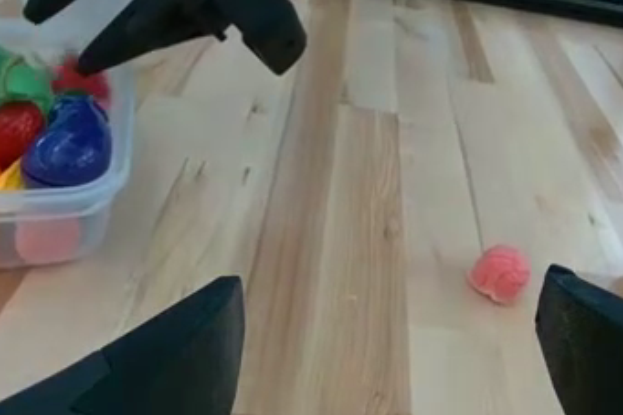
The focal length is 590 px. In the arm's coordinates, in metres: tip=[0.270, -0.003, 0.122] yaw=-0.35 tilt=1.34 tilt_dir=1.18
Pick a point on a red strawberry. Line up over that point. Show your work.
Red strawberry: at (8, 128)
Where the gripper would land: below the image
Error right in the image ≈ -0.148 m
Error up in the image ≈ 0.161 m
Image right, in the arm's axes = (cos(yaw), sin(yaw)) = (cos(-0.35), sin(-0.35)) = (0.939, -0.343)
Image up, in the arm's axes = (-sin(yaw), cos(yaw)) = (0.343, 0.939)
Move = error right * image right + error up * image up = -0.148 * (0.939, -0.343) + 0.161 * (0.343, 0.939) = (-0.084, 0.202) m
Goal = tip + move = (0.270, -0.003) + (-0.084, 0.202) = (0.186, 0.199) m
Length of the move = sqrt((-0.084)^2 + 0.202^2) = 0.219 m
Lined up already (within 0.02 m)? 0.219 >= 0.02, so no
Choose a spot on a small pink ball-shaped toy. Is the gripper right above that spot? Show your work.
Small pink ball-shaped toy: at (499, 275)
Where the gripper would land: below the image
Error right in the image ≈ 0.092 m
Error up in the image ≈ 0.144 m
Image right, in the arm's axes = (cos(yaw), sin(yaw)) = (cos(-0.35), sin(-0.35)) = (0.939, -0.343)
Image up, in the arm's axes = (-sin(yaw), cos(yaw)) = (0.343, 0.939)
Move = error right * image right + error up * image up = 0.092 * (0.939, -0.343) + 0.144 * (0.343, 0.939) = (0.136, 0.104) m
Goal = tip + move = (0.270, -0.003) + (0.136, 0.104) = (0.406, 0.101) m
Length of the move = sqrt(0.136^2 + 0.104^2) = 0.171 m
Lined up (within 0.02 m)? 0.171 >= 0.02, so no
